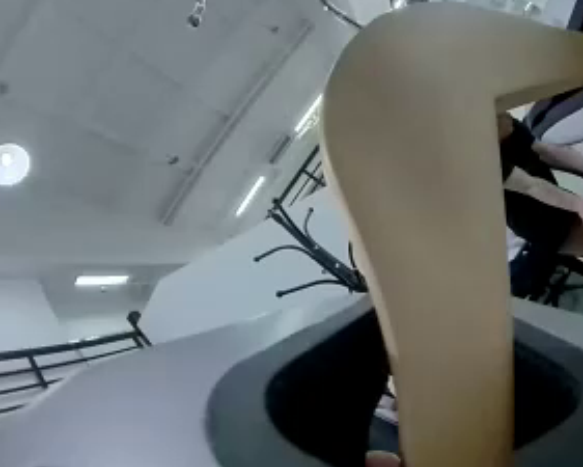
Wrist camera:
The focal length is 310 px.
1. Tell me how far into the scene the thin black coat rack seen at (295, 235) sits, measured from the camera. Answer in a sentence.
The distance between the camera and the thin black coat rack seen at (295, 235) comes out to 1.082m.
2. Say whether the point at (225, 264) is located less than 8m from the camera that shot this. Reply YES or NO.
YES
3. How far is the point at (459, 181) from me, looking through this camera? Tell me briefly.
From the lens, the point at (459, 181) is about 0.078m away.
4. What distance is there between the point at (457, 291) and the thin black coat rack seen at (295, 235)? Answer in a sentence.
Going straight from the point at (457, 291) to the thin black coat rack seen at (295, 235) covers 1.005m.
5. camera to the point at (399, 150) distance pls
Tell me briefly.
Measured from the camera, the point at (399, 150) is 0.082m away.
6. Please compute the straight-line distance between the point at (225, 264) and the point at (399, 150). Answer in a sentence.
The Euclidean distance from the point at (225, 264) to the point at (399, 150) measures 3.773m.
